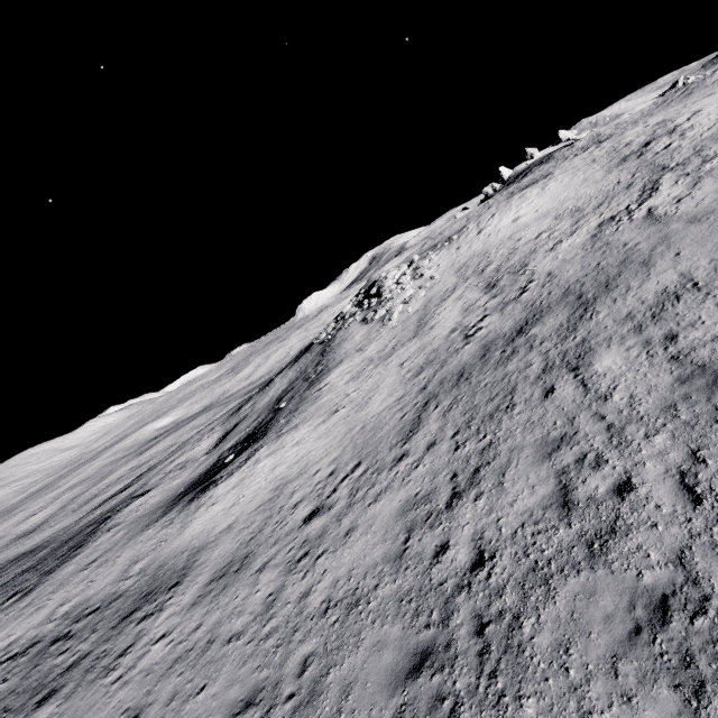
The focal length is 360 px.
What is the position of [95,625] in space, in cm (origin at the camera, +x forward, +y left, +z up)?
(1421, 1041, -1055)

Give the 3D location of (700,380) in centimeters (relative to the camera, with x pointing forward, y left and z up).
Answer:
(841, -801, -51)

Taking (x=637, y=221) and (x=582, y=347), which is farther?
(x=637, y=221)

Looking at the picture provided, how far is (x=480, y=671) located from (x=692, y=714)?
9.03 feet

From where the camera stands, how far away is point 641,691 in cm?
479

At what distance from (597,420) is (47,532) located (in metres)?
97.1

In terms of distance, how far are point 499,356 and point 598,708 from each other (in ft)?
36.4

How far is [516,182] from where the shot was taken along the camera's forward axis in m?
54.2

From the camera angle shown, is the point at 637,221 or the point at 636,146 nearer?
the point at 637,221

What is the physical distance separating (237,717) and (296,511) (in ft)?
21.0

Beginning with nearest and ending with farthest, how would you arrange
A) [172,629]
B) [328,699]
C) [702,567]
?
[702,567]
[328,699]
[172,629]

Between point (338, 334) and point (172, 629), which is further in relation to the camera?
point (338, 334)

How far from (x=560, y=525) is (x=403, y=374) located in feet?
38.7

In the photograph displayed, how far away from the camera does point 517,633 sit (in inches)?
244

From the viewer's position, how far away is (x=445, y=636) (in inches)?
268

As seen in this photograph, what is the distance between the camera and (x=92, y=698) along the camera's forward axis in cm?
1063

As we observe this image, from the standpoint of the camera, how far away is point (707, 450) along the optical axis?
707cm

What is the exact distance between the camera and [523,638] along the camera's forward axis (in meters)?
6.07

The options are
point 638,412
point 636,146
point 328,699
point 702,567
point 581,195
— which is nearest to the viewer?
point 702,567

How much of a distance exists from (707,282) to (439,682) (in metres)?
13.1

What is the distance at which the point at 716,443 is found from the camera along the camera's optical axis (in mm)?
7078

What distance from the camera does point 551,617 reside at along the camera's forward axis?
6121 millimetres

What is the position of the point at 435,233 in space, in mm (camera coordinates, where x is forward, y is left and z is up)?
(52312, -11198, 18228)
